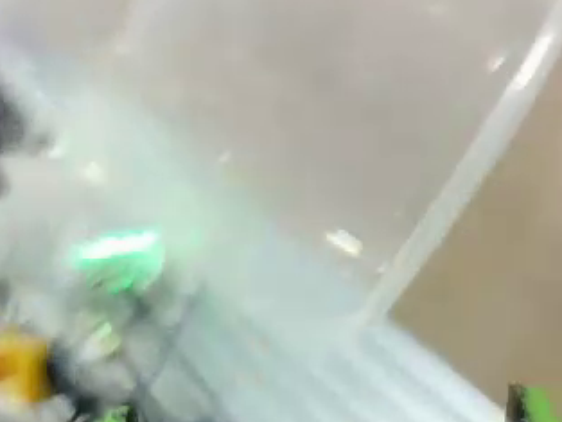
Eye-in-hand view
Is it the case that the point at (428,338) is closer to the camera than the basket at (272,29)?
Yes.
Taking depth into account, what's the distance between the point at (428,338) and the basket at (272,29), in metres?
Approx. 0.206m.
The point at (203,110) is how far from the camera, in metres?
Approx. 0.420m.
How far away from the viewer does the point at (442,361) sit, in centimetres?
Approx. 33.3cm.
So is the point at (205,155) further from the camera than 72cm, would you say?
No.
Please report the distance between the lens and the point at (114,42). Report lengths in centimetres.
Approx. 46.9cm.
